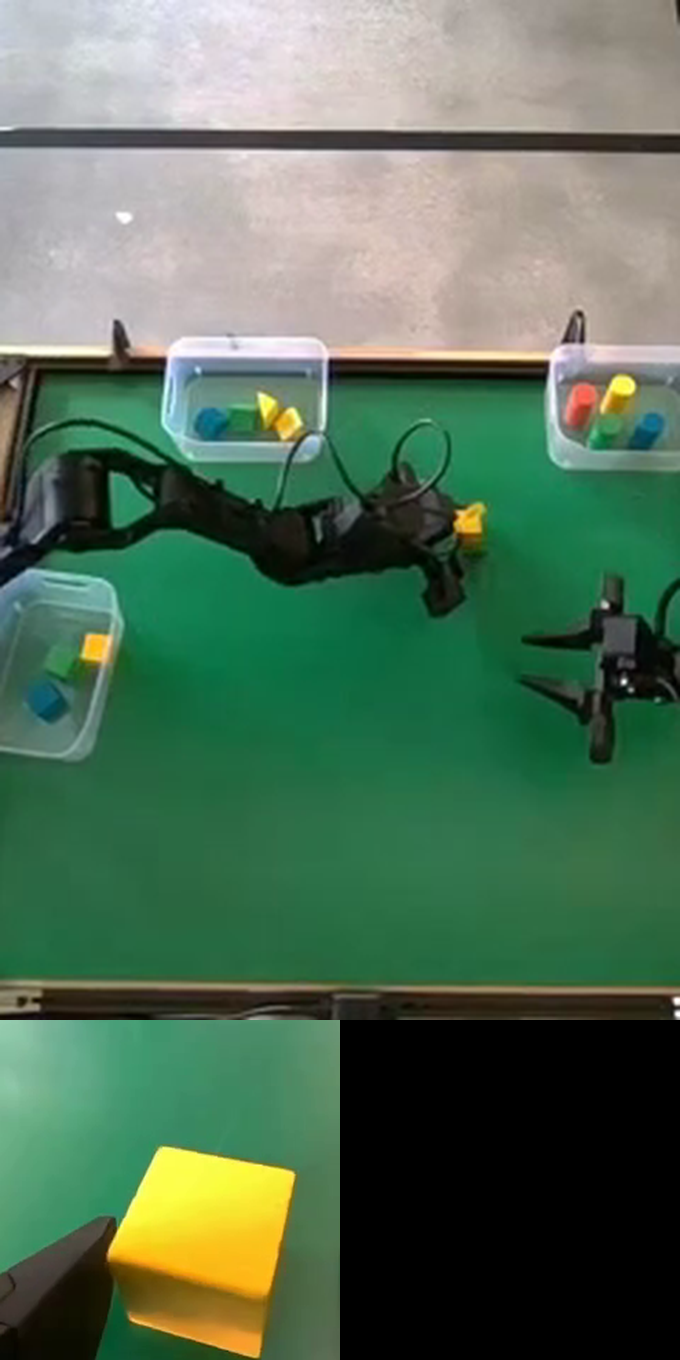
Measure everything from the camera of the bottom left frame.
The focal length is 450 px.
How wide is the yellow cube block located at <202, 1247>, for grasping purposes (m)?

Roughly 0.028 m

